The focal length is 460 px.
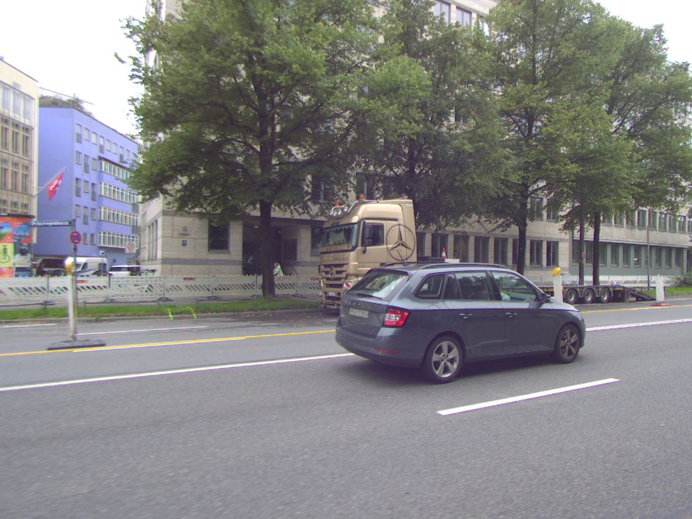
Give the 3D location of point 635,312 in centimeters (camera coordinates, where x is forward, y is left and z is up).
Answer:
(1411, -922, -162)

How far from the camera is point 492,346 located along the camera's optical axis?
6.11 m

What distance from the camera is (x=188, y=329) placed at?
11.0 meters

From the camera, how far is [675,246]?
4671 cm

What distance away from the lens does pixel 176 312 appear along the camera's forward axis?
14748 millimetres

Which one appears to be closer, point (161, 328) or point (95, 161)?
point (161, 328)

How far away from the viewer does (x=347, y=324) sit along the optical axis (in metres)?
5.05

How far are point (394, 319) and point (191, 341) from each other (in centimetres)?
502

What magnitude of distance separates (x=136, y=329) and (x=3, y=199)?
41120 millimetres

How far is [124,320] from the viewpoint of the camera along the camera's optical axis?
13047 millimetres

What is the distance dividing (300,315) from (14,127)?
50007 mm

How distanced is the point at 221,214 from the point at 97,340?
11749 mm

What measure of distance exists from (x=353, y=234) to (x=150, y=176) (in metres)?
7.33

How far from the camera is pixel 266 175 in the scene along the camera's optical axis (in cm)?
1679

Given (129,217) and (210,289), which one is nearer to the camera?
(210,289)

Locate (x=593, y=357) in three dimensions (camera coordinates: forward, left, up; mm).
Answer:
(7101, -3953, -1501)

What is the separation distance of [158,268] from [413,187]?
13.1 m

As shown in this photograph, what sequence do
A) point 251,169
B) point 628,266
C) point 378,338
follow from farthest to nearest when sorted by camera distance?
point 628,266, point 251,169, point 378,338

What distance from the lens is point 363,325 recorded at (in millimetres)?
5092

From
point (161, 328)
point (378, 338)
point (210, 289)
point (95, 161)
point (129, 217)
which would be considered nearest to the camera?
point (378, 338)

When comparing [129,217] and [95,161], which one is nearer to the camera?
[95,161]

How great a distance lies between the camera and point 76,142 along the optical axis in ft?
174

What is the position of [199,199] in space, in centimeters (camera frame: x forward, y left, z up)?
(1959, 605, 237)
